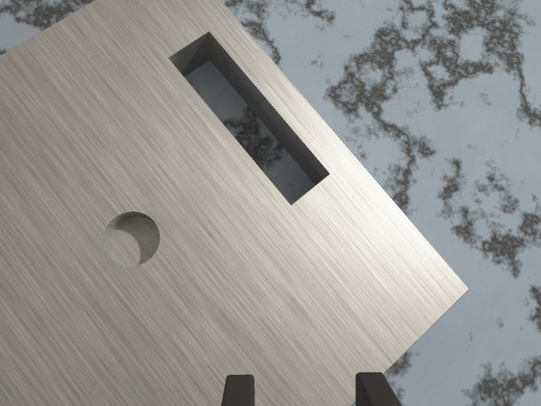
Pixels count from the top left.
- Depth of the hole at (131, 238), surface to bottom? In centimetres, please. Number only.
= 1.2
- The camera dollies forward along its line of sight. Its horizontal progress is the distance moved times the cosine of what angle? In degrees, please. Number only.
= 76
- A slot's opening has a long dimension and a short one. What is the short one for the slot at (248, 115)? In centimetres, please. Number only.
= 2.3
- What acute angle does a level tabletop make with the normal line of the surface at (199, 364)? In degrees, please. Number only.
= 90
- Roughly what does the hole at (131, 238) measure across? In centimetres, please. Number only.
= 2.2
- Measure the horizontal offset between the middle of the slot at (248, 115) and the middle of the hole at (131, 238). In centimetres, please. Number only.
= 7.3
